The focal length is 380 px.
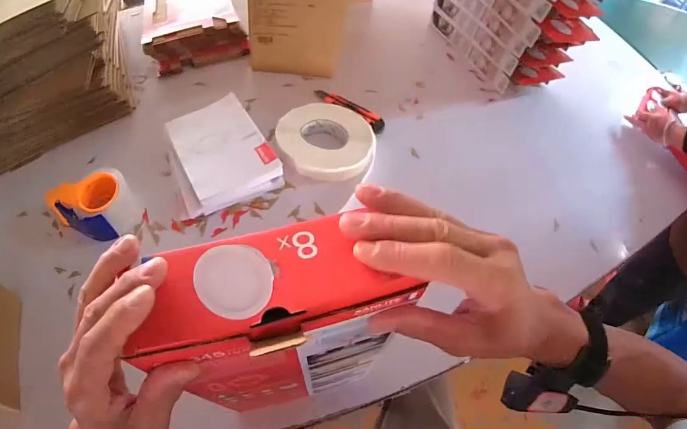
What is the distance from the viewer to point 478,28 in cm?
81.5

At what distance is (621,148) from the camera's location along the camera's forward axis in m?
0.771

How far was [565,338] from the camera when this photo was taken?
0.746 ft

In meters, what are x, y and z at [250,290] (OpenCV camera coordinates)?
(-0.050, 0.041, 0.198)

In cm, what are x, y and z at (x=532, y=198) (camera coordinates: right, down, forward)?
(35.6, -2.4, 65.3)

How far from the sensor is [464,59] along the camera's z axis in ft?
2.927

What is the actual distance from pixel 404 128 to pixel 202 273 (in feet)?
1.981

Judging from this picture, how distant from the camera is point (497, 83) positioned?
829 mm

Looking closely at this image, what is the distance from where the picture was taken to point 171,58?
0.744m

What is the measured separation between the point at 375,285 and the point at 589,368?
0.615 ft

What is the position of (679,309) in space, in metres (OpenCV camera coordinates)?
(1.434, 0.478, 1.134)

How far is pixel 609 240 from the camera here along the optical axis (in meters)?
0.615

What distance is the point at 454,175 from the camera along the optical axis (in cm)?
67.6

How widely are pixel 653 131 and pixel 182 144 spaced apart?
109.1 centimetres

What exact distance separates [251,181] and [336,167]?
0.152 m

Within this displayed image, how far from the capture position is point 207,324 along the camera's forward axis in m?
0.186
